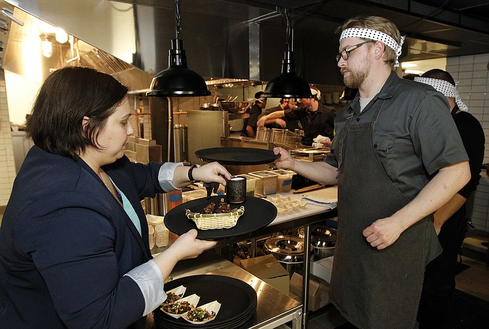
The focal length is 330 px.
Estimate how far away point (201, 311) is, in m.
1.447
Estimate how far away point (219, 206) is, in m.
1.595
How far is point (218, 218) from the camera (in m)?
1.446
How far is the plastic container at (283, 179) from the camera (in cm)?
289.6
